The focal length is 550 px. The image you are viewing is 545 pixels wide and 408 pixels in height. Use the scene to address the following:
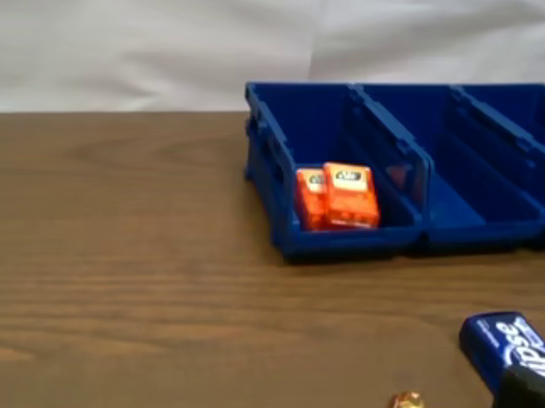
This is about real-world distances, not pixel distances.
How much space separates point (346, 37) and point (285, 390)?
16.26 inches

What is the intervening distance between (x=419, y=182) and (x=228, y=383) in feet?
0.62

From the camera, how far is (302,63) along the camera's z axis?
0.60 meters

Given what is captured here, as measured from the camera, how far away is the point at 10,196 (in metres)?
0.43

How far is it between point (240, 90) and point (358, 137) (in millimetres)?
188

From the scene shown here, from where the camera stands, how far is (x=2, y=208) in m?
0.42

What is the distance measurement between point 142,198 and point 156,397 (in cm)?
20.1

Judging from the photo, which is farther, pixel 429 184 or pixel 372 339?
pixel 429 184

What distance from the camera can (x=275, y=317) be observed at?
35.3 centimetres

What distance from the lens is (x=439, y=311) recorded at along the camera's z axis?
377mm

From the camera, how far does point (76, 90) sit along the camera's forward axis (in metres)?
0.57

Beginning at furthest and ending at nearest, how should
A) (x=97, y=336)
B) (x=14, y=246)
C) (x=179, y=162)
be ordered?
(x=179, y=162) → (x=14, y=246) → (x=97, y=336)

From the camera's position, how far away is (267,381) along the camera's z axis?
0.31m

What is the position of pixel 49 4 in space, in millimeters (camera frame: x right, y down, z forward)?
(-219, -197, 515)

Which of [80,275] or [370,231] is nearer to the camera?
[80,275]

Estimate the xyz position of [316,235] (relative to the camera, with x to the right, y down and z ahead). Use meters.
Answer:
(0.029, 0.021, 0.381)

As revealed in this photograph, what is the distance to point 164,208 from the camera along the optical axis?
444 mm

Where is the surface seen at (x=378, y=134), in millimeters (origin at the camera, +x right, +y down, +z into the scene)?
(82, -55, 436)

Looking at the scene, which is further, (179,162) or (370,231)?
(179,162)

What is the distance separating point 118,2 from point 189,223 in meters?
0.25

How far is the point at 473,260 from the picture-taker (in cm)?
43.0

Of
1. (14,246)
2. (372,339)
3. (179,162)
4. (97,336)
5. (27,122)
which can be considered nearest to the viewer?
(97,336)

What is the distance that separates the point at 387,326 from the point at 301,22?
34.9 centimetres
